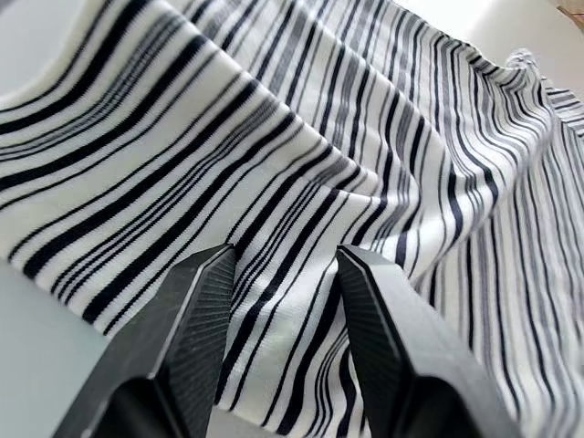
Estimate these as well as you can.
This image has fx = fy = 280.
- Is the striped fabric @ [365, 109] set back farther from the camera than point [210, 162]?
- Yep.
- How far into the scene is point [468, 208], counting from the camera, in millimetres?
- 135 mm.
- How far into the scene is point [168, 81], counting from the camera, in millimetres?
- 96 mm.
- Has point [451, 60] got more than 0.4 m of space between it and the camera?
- Nope.
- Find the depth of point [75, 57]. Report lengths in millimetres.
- 91 mm.
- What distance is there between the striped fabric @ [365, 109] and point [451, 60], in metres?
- 0.11 m.
